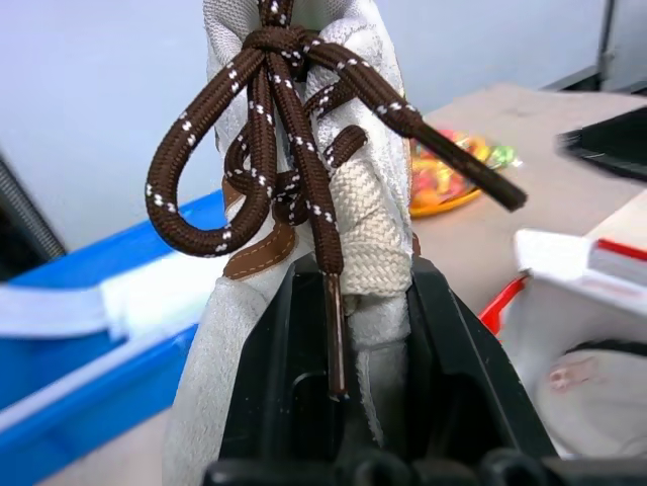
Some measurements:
Q1. Is it the case that the surface at <136, 254> lies farther from the camera than the surface at <609, 309>? (Y/N)
A1. Y

Q2. Is it the case that the surface at <148, 360> lies farther from the camera than the surface at <259, 253>? (Y/N)
A2. Y

Q3. Is it the case that the surface at <92, 449> lies farther from the camera than the surface at <441, 218>? (Y/N)
A3. N

Q4. I'm wondering how far the surface at <259, 253> is from the surface at <609, 309>.
A4. ~19.3 cm

Q5. Compute the depth of the surface at <475, 328> in camera coordinates.
A5. About 6.6 cm.

Q6. How long would a straight line from the surface at <475, 328> to the surface at <136, 254> be?
A6. Roughly 41.7 cm.

Q7. Could you work out the distance between the surface at <148, 360> and the surface at <92, 449>?
A7. About 8.8 cm, straight-line.

